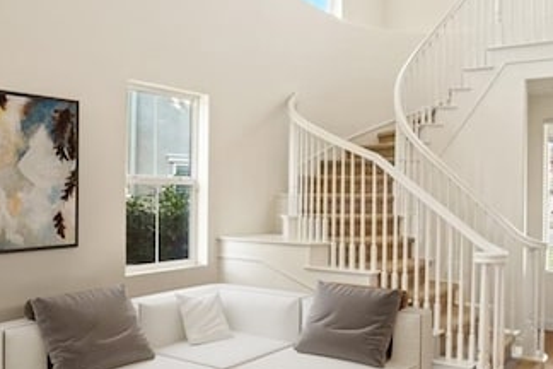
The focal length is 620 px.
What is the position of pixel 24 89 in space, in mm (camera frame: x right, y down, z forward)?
(-1425, -537, 3663)

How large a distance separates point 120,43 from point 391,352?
2.65m

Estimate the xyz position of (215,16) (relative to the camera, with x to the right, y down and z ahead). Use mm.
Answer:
(-465, -1317, 4936)

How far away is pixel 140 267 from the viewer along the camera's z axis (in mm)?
4440

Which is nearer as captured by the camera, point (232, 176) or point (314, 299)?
point (314, 299)

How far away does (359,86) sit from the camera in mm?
6564

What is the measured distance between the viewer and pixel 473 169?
5.70m

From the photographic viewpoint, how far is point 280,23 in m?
5.61

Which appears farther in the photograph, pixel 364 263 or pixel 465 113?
pixel 465 113

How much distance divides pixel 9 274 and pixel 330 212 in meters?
2.37

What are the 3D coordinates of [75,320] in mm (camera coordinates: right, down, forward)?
(-1067, 730, 3396)

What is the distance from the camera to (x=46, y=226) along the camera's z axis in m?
3.77

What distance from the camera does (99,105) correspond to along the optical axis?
161 inches

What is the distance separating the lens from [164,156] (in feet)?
15.3

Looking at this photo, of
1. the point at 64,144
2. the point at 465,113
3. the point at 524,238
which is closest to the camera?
the point at 64,144

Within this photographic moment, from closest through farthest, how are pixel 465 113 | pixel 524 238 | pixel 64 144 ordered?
pixel 64 144 → pixel 524 238 → pixel 465 113

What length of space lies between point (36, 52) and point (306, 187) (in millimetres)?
2111

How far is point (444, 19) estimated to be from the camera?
5705 mm

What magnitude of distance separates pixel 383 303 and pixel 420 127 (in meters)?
2.61

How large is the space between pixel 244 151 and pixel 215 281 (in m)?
1.09

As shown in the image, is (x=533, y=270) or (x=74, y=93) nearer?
(x=74, y=93)

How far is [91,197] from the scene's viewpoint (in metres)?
4.04

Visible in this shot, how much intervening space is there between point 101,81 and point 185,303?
1.53m
